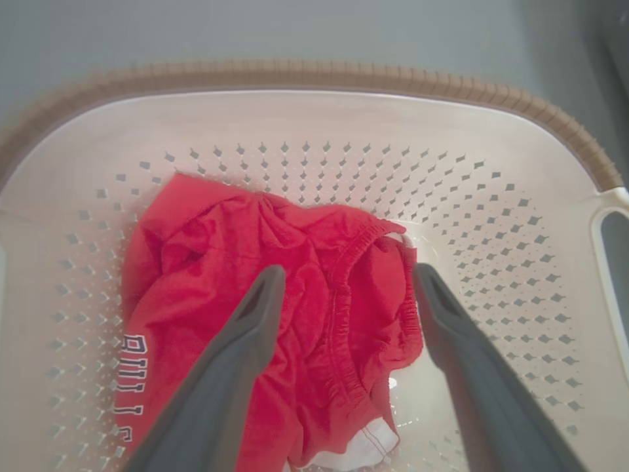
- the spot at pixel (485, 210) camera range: 20 cm
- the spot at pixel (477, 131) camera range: 17 cm
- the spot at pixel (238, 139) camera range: 20 cm
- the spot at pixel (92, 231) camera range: 22 cm
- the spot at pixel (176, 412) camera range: 6 cm
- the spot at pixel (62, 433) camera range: 18 cm
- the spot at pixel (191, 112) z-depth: 18 cm
